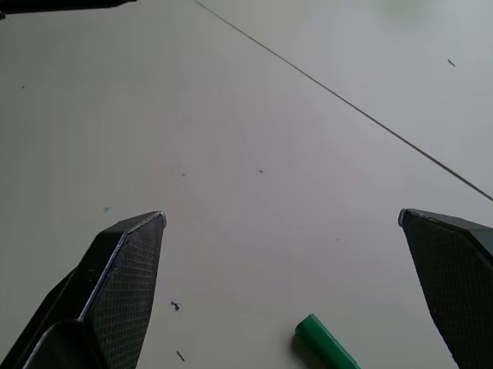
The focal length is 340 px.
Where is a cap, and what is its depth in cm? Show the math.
Pixel: (329, 353)
Endpoints: (321, 361), (339, 344)
Size in pixels = √((339 − 321)² + (361 − 344)²) = 25 px
Real size ≈ 1.1 cm
Depth = focal length × real size / size in pixels = 340 × 1.1 / 25 = 15.0 cm
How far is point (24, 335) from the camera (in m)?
0.056
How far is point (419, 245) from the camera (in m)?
0.093
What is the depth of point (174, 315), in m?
0.158
